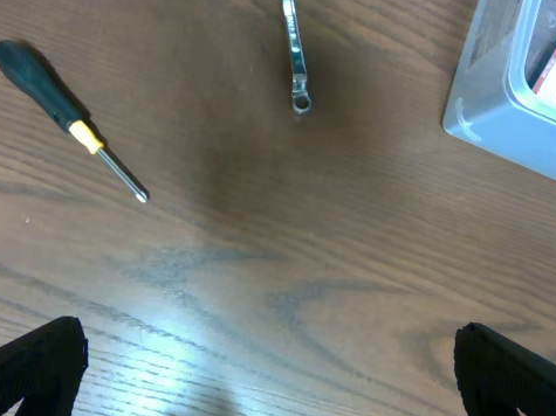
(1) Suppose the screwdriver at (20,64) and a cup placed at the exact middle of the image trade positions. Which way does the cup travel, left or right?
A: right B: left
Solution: B: left
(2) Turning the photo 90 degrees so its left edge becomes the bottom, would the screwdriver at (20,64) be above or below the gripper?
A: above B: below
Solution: B: below
